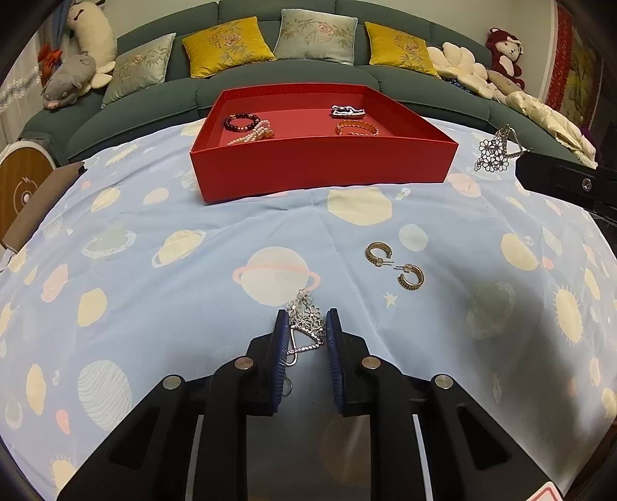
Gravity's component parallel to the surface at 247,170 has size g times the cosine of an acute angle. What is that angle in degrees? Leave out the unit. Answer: 1
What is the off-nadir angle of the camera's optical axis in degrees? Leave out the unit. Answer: 39
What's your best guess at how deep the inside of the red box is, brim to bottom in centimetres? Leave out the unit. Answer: 5
